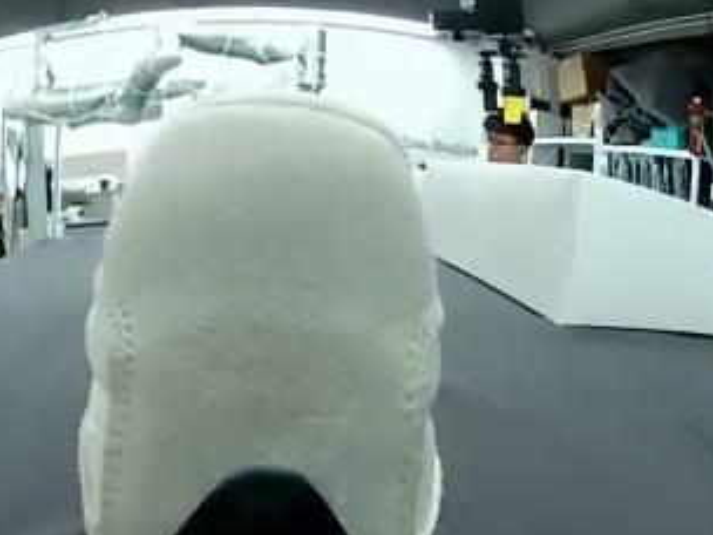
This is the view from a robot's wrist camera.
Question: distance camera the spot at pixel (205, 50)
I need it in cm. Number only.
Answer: 143.7

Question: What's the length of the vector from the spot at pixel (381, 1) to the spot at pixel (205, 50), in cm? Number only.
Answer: 367.4

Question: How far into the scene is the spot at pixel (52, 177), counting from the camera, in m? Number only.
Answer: 1.885

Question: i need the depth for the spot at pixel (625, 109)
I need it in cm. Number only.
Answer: 331.2

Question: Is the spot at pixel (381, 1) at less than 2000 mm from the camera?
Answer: no

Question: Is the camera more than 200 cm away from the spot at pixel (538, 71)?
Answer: yes

